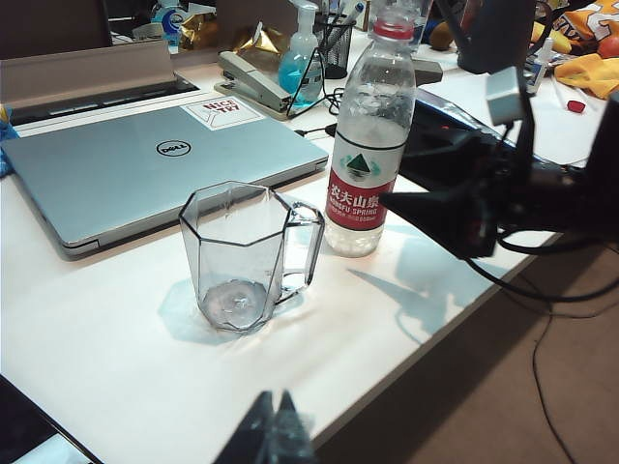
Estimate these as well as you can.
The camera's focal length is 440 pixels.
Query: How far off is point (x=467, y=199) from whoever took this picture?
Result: 33.5 cm.
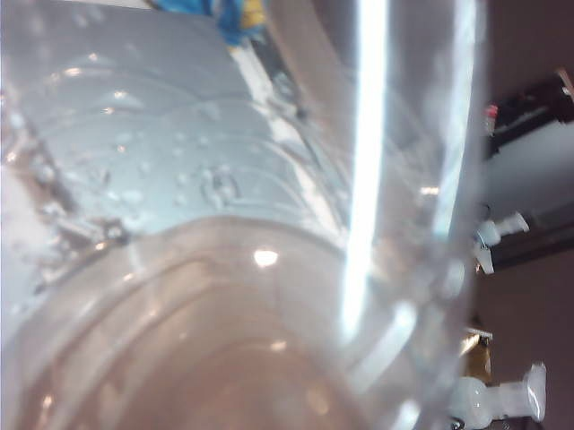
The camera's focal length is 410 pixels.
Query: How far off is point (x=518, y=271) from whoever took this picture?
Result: 53.1 cm.
